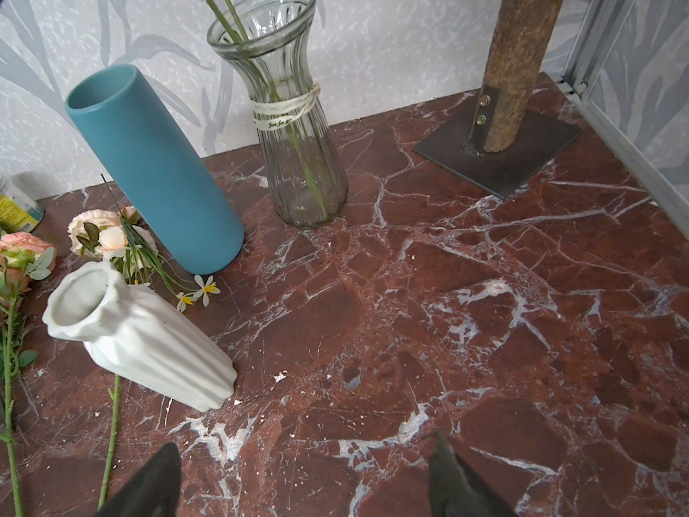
If a zoomed-in crop is centered on the blue vase and I want it on the marble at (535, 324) instead, which way do I slide the crop, right or left? Return JSON. Answer: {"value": "right"}
If a laser pointer held at the marble put its dot on the blue vase, in which direction across the image was it shining, right or left? Return JSON. Answer: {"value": "left"}
Scrolling through this picture from its upper end, which of the marble or the blue vase do you come across first? Return JSON. Answer: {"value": "the blue vase"}
